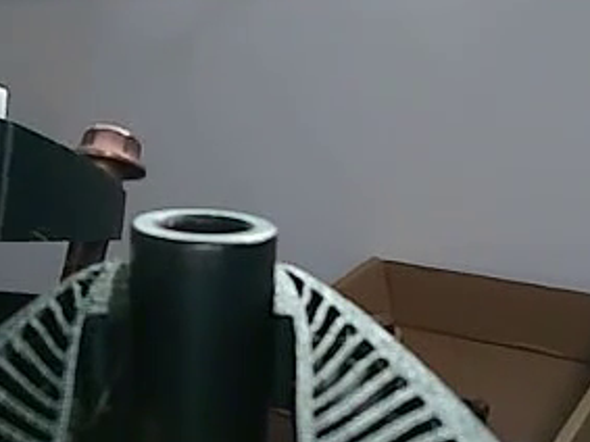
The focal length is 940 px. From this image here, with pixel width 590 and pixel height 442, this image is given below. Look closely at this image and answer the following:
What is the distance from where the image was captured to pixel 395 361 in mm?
113

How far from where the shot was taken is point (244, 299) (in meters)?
0.128

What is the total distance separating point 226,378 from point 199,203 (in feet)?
1.786

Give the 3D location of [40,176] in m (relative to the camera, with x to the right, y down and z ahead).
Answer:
(-0.066, -0.012, 0.243)

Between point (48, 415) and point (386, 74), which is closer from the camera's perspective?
point (48, 415)

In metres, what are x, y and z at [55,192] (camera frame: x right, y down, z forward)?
(-0.065, -0.008, 0.251)

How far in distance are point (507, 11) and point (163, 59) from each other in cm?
23.6

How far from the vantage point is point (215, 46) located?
0.628m

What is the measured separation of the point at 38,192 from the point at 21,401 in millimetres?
147

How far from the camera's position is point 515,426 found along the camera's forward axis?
1.612ft

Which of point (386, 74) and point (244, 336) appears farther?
point (386, 74)

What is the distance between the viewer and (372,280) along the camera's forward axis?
0.602m

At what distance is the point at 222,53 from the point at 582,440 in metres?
0.345

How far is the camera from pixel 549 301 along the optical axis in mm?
549

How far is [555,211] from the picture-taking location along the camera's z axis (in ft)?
1.893

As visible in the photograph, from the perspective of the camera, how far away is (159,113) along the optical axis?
660 mm

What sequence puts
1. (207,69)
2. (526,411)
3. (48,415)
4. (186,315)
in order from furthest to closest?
(207,69) > (526,411) > (186,315) > (48,415)

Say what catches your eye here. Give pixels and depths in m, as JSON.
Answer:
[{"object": "sleeve", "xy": [201, 372], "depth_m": 0.129}]
